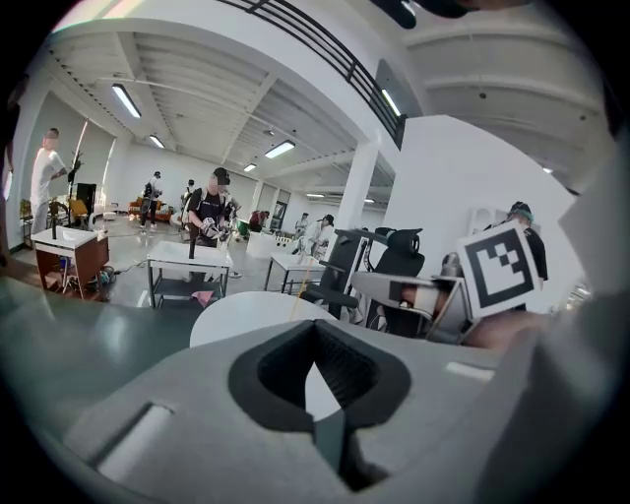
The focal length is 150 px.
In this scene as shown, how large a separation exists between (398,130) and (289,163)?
9.972 ft

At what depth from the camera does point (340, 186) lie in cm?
485.0

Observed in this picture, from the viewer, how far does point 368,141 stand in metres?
1.737

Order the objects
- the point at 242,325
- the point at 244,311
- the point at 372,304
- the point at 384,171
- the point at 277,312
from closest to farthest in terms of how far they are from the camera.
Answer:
the point at 242,325 → the point at 244,311 → the point at 277,312 → the point at 372,304 → the point at 384,171

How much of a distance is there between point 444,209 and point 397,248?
180.3 centimetres

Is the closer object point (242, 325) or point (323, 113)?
point (242, 325)

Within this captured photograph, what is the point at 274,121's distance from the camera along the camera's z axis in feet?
6.937

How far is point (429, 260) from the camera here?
1936 mm

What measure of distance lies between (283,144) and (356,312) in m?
2.855

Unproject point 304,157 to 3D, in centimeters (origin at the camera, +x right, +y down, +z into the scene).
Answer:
(-23.9, -233.8, 339.1)

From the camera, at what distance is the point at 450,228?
1751mm

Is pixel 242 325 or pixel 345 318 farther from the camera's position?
pixel 345 318

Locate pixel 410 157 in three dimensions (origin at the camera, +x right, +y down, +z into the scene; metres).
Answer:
(1.766, -1.694, 2.173)

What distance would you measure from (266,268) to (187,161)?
15.152 feet

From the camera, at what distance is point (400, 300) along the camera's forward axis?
0.131 m

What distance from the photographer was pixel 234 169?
14.358 feet

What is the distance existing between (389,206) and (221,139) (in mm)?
4201

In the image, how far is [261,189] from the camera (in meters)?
4.680

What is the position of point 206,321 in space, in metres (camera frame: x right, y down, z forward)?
(-0.307, 0.205, 0.344)

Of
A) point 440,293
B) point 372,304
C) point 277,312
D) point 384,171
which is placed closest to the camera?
point 440,293

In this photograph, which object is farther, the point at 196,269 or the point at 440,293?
the point at 196,269

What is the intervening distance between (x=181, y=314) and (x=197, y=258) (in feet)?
1.947

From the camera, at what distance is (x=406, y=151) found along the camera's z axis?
7.314ft
